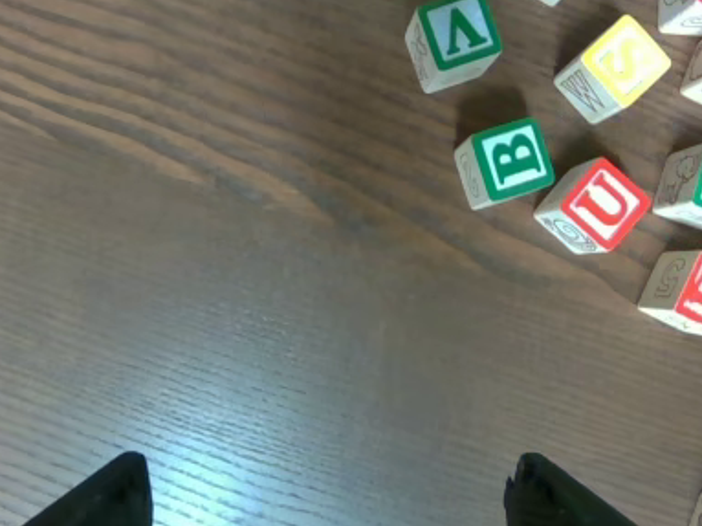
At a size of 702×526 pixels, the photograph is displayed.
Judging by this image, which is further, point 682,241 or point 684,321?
point 682,241

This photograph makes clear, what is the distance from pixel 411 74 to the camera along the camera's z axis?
0.284 meters

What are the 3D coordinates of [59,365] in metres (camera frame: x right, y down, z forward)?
(-0.135, 0.048, 0.268)

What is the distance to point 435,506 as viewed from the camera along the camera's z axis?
280mm

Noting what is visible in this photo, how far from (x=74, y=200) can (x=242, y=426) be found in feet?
0.428

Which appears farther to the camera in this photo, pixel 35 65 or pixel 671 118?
pixel 671 118

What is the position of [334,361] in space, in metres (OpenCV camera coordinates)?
(-0.008, 0.046, 0.278)

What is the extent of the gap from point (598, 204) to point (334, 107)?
12.5cm

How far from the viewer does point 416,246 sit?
0.282 meters

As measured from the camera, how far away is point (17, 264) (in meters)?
0.267

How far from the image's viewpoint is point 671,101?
29.4 centimetres

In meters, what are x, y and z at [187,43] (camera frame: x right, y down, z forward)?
(-0.076, -0.103, 0.277)

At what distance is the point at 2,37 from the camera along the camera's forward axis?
0.270 metres

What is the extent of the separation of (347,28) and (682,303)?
19.4 cm

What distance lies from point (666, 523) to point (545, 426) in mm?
77

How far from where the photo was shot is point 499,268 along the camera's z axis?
0.285 m

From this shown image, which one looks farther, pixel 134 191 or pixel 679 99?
pixel 679 99

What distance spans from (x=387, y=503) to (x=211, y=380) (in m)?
0.101

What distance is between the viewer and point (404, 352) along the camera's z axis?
281mm

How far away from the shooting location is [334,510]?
276 millimetres

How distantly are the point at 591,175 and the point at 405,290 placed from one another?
0.094 meters
